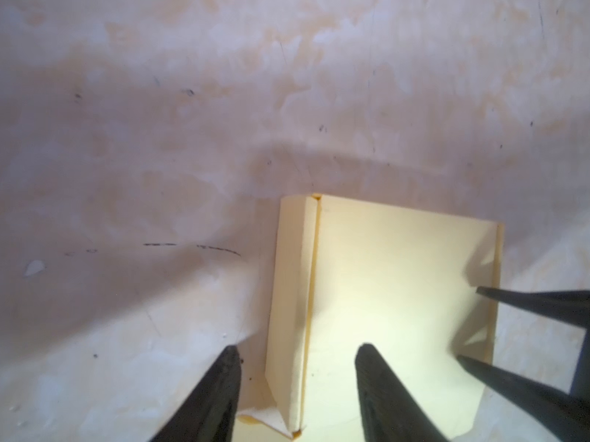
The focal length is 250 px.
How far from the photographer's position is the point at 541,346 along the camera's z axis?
27.9cm

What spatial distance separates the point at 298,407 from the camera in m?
0.113

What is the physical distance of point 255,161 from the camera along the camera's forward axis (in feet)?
0.468

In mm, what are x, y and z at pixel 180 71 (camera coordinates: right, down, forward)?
(-58, -71, 126)

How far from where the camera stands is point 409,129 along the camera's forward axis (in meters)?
0.187

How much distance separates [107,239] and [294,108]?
0.117m

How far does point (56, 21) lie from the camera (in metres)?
0.107

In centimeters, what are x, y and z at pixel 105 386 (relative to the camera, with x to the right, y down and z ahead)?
(-8.9, 7.3, 12.0)

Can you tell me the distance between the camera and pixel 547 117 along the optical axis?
263 mm

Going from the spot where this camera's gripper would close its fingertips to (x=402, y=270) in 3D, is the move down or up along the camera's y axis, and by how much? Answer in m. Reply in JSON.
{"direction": "up", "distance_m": 0.025}

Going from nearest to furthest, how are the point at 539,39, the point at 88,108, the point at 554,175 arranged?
the point at 88,108
the point at 539,39
the point at 554,175

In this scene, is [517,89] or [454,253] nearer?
[454,253]

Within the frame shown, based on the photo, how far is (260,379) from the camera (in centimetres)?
15.0

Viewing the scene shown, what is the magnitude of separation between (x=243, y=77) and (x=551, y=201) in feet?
1.139

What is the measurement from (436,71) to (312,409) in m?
0.233

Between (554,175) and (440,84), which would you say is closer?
(440,84)

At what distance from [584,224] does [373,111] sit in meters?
0.347

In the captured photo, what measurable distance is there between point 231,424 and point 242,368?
5.6 cm

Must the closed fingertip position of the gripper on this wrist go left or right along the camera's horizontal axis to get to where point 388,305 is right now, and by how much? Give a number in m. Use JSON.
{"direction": "right", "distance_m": 0.049}

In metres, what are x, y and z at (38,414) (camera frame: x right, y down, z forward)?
(-0.111, 0.078, 0.111)

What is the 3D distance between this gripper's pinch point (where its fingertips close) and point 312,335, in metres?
0.022

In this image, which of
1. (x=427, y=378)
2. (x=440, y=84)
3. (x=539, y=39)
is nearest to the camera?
(x=427, y=378)

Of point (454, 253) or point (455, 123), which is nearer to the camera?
point (454, 253)

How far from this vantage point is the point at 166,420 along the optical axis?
0.131 m

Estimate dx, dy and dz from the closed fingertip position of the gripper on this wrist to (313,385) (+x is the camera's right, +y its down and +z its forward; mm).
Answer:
(8, 21, 21)

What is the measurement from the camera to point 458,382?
0.523ft
